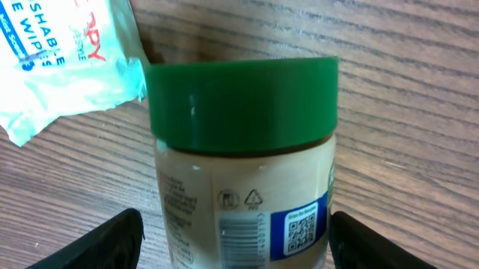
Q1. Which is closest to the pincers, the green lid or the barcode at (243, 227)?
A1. the barcode

